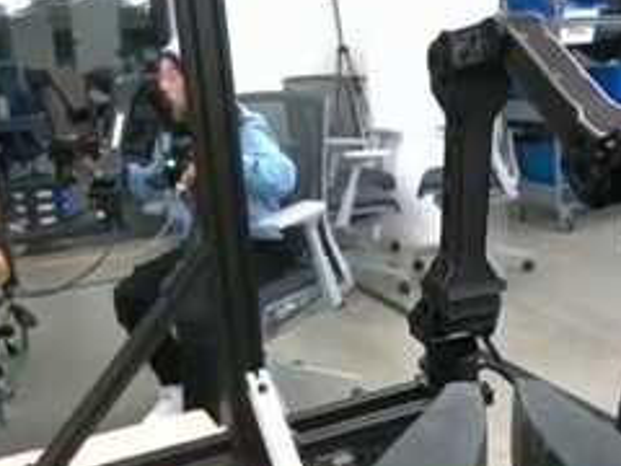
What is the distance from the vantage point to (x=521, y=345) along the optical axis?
3.37 m

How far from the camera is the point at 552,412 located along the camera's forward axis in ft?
0.29

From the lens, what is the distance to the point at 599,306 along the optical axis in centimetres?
374.0

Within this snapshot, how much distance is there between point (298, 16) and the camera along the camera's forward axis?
15.234 ft

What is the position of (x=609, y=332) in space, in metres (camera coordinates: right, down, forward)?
(1.271, 0.423, 3.410)

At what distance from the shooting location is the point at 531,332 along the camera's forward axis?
3.49 metres

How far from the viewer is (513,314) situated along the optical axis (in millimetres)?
3730

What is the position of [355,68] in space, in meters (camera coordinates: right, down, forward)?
(0.268, -0.905, 4.703)

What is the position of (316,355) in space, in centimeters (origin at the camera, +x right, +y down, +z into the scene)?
(3.7, 49.4, 336.9)

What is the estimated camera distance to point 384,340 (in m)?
3.50

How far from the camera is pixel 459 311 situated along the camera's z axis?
889 mm

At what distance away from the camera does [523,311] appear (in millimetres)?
3754
